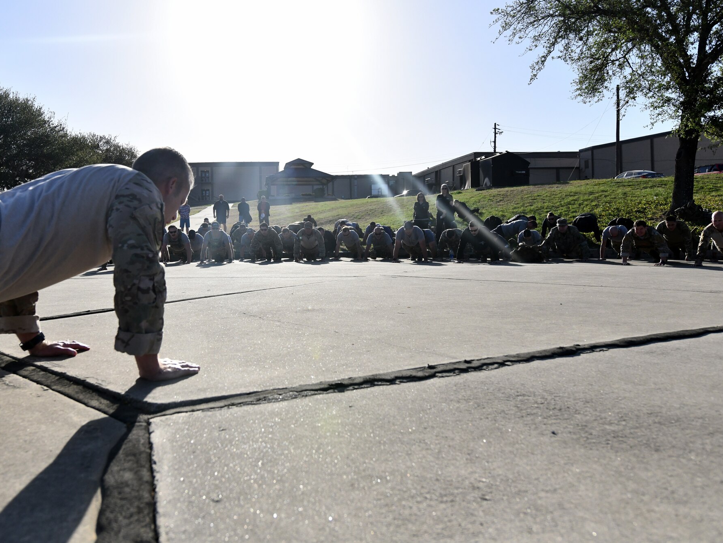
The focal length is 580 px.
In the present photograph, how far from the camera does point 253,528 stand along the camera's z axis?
1.19 m

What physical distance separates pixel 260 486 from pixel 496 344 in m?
1.79

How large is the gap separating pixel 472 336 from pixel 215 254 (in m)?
12.6

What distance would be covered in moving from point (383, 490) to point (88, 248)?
159 centimetres

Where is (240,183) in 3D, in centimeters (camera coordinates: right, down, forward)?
(-1322, -959, 6332)

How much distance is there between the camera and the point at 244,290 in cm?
610

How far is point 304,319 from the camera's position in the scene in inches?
152

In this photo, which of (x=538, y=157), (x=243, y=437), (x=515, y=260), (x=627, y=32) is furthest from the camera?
(x=538, y=157)

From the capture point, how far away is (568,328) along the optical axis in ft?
11.2

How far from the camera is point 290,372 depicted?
7.79 feet

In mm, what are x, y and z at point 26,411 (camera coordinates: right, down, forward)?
(-1119, 467, 1940)

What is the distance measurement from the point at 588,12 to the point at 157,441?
17950 millimetres

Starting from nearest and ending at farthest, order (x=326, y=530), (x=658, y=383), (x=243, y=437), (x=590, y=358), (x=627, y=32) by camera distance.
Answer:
(x=326, y=530) → (x=243, y=437) → (x=658, y=383) → (x=590, y=358) → (x=627, y=32)

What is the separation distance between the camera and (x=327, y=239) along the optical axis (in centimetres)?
1620

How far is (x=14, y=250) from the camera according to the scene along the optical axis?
214 centimetres

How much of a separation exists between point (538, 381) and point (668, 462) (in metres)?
0.75

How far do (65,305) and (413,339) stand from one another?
333 centimetres

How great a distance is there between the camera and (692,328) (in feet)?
11.1

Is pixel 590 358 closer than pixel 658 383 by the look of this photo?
No

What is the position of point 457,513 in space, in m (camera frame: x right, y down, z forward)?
(0.20, 0.51, 1.23)

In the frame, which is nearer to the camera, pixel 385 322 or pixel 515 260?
pixel 385 322

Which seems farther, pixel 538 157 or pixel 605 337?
pixel 538 157

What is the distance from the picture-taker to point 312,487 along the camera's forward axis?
136cm
